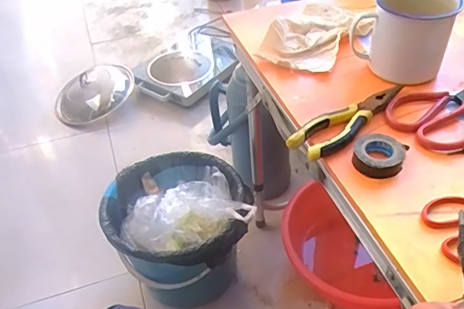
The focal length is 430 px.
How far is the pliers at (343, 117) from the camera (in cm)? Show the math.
Edge pixels: (286, 139), (397, 93)
Physical size parallel to the image plane ≈ 14.3 cm
Apparent size = √((397 − 286)² + (139 − 93)²) = 120 px
Depth = focal length × physical size / apparent size = 430 × 14.3 / 120 = 51.2 cm
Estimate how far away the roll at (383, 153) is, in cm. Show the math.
Edge pixels: (352, 156), (406, 156)
Physical size parallel to the image plane ≈ 5.9 cm
Apparent size = 406 − 352 = 54 px
Depth = focal length × physical size / apparent size = 430 × 5.9 / 54 = 47.0 cm
